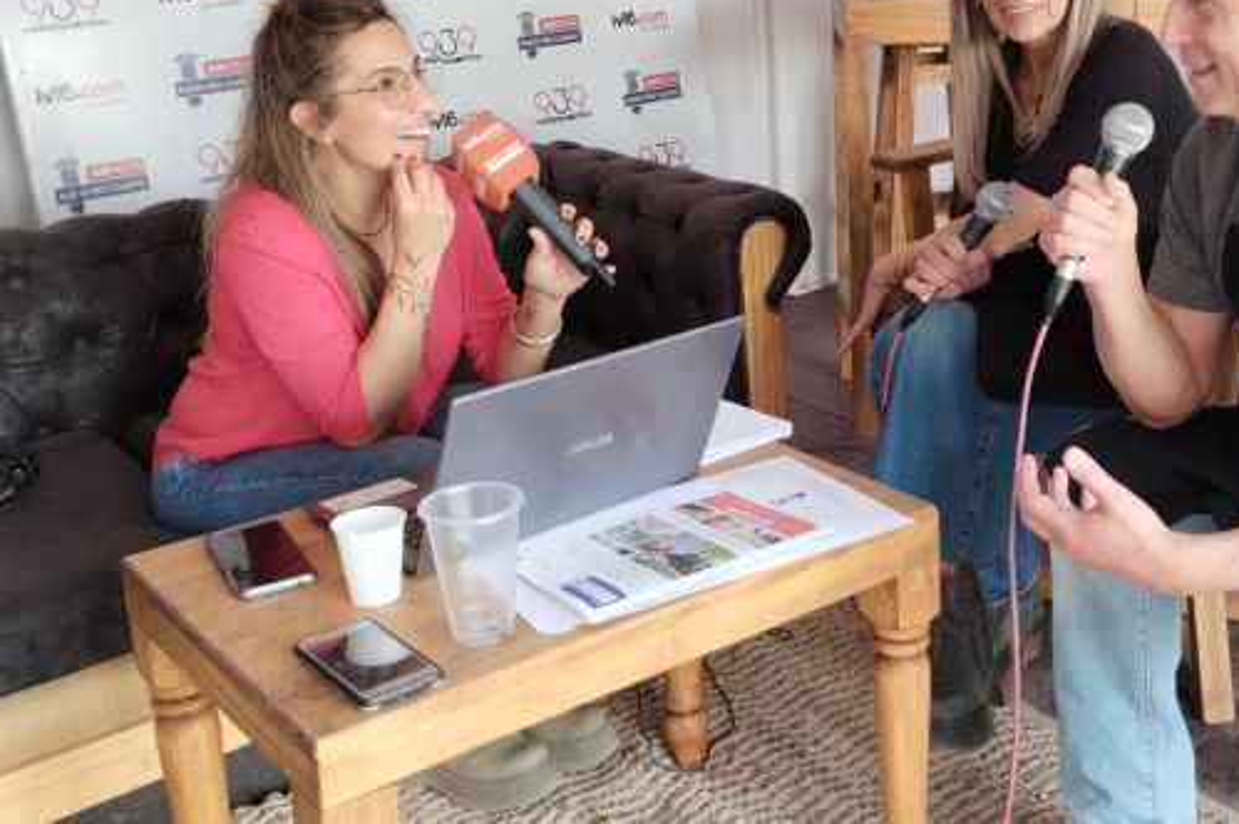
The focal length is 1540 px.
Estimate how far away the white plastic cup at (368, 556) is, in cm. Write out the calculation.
Edge pixels: (368, 505), (368, 607)
Actual span ≈ 9.6 cm
Apparent span = 607 − 505 = 102 px
Distance from the camera = focal length × actual span ÷ apparent span = 1540 × 9.6 ÷ 102 = 144.9 cm
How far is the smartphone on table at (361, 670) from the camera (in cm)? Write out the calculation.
Edge pixels: (294, 647), (444, 677)
Actual span ≈ 13.1 cm
Apparent span = √((444 − 294)² + (677 − 647)²) = 153 px
Distance from the camera = focal length × actual span ÷ apparent span = 1540 × 13.1 ÷ 153 = 131.9 cm
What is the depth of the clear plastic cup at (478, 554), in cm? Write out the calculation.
Edge pixels: (465, 482), (498, 644)
Actual span ≈ 14.7 cm
Apparent span = √((498 − 465)² + (644 − 482)²) = 165 px
Distance from the camera = focal length × actual span ÷ apparent span = 1540 × 14.7 ÷ 165 = 137.2 cm
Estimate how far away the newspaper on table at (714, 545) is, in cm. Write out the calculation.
Edge pixels: (518, 613), (876, 500)
Actual span ≈ 38.1 cm
Apparent span = √((876 − 518)² + (613 − 500)²) = 375 px
Distance from the camera = focal length × actual span ÷ apparent span = 1540 × 38.1 ÷ 375 = 156.5 cm
